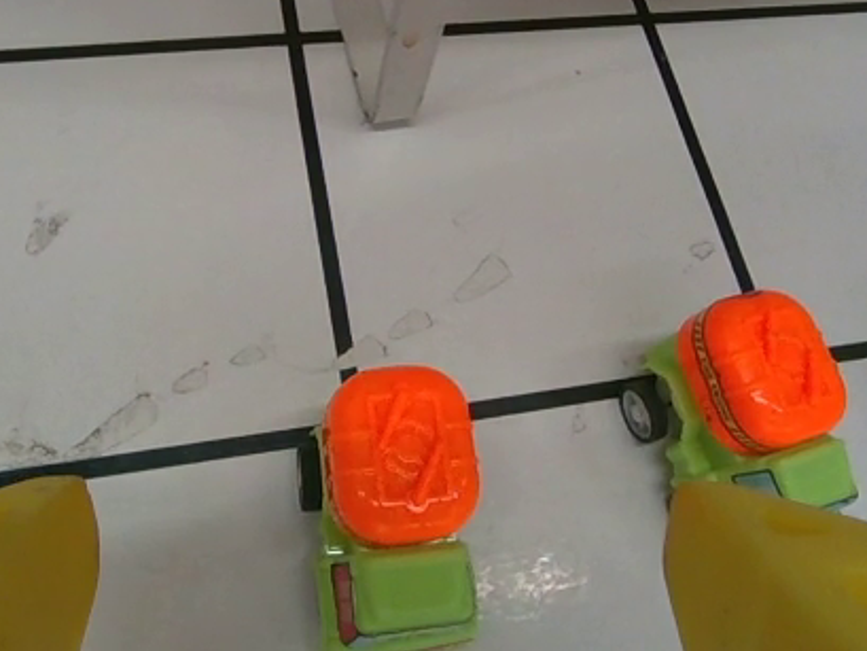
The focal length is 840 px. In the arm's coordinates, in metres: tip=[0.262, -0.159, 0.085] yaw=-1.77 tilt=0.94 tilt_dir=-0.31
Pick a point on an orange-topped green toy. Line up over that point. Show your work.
Orange-topped green toy: pixel (388, 463)
Spot straight below the gripper: (325, 563)
Error right in the picture ~ 0.008 m
Error up in the picture ~ 0.015 m
Picture right, in the arm's axes = (cos(yaw), sin(yaw)) = (cos(-1.77), sin(-1.77)) = (-0.198, -0.980)
Picture up, in the arm's axes = (-sin(yaw), cos(yaw)) = (0.980, -0.198)
Move = error right * picture right + error up * picture up = 0.008 * (-0.198, -0.980) + 0.015 * (0.980, -0.198) = (0.013, -0.011) m
New position = tip + move = (0.262, -0.159) + (0.013, -0.011) = (0.275, -0.170) m
Length of the move = sqrt(0.013**2 + (-0.011)**2) = 0.017 m
Already lined up (within 0.02 m)? 0.017 < 0.02, so yes
